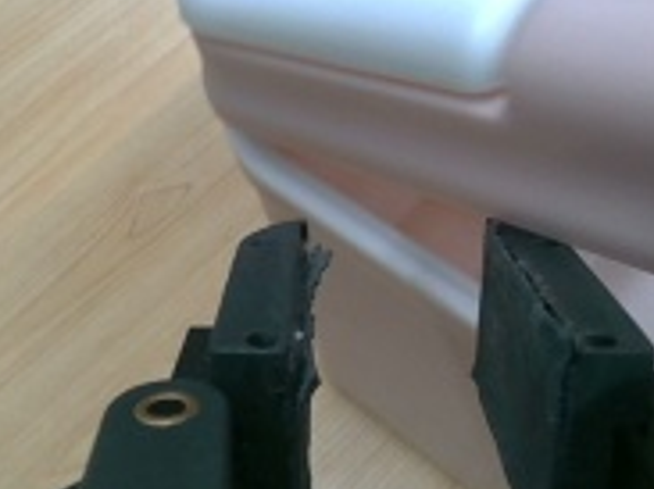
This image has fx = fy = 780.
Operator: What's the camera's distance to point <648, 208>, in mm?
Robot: 88 mm
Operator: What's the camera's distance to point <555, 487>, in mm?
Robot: 77 mm
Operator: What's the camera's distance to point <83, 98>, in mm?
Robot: 340 mm
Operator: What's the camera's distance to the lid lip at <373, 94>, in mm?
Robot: 108 mm
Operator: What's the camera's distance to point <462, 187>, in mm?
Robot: 106 mm
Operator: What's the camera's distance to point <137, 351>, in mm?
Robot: 275 mm
